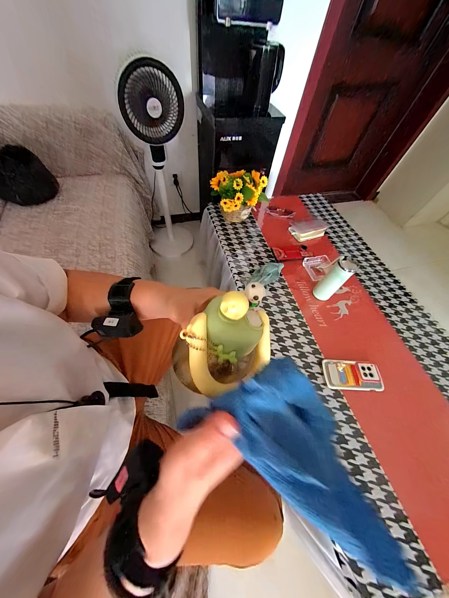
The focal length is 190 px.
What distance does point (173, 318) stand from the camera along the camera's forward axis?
0.998 feet

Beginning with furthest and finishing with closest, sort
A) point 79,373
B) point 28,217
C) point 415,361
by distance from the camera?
point 28,217 → point 415,361 → point 79,373

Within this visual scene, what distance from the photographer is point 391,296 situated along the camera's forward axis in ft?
2.414

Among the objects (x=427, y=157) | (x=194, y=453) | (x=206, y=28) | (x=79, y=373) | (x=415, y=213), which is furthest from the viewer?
(x=415, y=213)

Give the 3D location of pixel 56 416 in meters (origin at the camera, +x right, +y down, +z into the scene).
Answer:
(-0.184, 0.129, 0.212)

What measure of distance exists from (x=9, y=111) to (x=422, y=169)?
2.422m

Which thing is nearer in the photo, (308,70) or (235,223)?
(235,223)

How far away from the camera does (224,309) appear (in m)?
0.208

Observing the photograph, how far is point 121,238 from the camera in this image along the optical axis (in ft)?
2.621

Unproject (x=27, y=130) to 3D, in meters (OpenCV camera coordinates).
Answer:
(-0.818, -0.700, 0.808)

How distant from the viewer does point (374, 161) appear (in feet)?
5.080

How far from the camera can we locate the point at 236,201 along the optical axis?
729 millimetres

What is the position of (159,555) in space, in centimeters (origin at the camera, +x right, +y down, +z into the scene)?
(-5.4, 21.3, 16.1)

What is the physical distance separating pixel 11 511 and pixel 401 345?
0.886 meters

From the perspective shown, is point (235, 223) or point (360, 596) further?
point (235, 223)

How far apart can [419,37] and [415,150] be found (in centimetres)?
61.9

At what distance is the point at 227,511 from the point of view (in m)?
0.370

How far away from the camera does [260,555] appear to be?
353mm

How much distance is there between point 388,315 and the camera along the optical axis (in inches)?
27.10

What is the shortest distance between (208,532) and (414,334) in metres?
0.792

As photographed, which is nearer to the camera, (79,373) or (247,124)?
(79,373)

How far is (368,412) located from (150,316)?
0.695 meters

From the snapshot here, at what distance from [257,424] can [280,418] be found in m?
0.020
